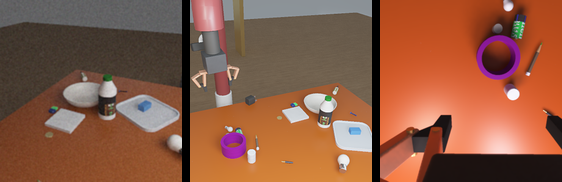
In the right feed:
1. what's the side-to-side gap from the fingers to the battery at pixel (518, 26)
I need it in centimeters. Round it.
8 cm right.
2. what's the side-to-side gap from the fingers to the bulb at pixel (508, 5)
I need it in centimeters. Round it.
5 cm right.
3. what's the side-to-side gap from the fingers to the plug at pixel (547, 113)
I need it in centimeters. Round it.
18 cm right.
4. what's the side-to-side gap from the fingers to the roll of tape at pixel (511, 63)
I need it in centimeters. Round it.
6 cm right.
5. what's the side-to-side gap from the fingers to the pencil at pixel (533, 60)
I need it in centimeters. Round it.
12 cm right.
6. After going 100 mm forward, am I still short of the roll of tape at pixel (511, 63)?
Yes.
